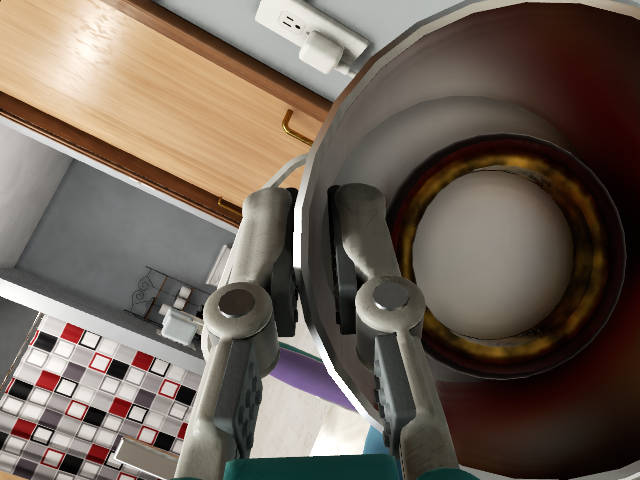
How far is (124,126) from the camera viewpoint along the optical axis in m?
1.64

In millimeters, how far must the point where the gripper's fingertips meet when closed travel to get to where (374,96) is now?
37

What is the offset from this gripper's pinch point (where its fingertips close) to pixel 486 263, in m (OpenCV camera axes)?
(0.054, 0.007, 0.044)

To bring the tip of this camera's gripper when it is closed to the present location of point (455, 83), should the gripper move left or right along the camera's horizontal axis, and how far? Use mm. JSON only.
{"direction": "right", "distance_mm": 41}

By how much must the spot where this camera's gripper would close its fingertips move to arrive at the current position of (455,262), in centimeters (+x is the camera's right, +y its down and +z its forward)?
(4.4, 0.7, 4.4)

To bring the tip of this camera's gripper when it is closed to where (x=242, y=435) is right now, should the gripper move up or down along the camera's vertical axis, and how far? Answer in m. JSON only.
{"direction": "down", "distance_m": 0.032}

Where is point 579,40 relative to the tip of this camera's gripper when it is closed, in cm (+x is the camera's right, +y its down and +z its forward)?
(6.1, -4.6, -0.2)

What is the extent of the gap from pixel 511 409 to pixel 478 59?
0.310 feet

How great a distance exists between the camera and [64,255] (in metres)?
5.22

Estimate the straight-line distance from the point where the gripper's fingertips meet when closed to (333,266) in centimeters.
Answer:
1.3

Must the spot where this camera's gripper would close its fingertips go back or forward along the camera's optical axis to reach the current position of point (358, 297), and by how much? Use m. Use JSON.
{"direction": "back", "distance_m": 0.025}

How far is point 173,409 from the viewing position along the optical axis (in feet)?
15.19

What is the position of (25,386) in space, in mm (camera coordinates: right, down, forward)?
(-2457, 1222, 4309)

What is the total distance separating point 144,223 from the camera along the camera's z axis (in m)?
5.46

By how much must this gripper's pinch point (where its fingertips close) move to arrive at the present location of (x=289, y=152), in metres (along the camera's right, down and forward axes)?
(-0.061, -0.177, 0.926)

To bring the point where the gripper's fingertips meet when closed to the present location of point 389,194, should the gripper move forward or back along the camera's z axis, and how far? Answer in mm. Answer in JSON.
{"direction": "forward", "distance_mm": 44}

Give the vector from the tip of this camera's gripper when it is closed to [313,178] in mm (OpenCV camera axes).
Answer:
(0, -13, -16)

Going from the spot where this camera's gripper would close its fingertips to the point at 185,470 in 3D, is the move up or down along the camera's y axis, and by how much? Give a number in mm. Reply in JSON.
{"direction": "down", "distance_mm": 34}

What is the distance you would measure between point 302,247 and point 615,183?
10.7cm

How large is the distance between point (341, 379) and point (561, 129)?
4.39 inches
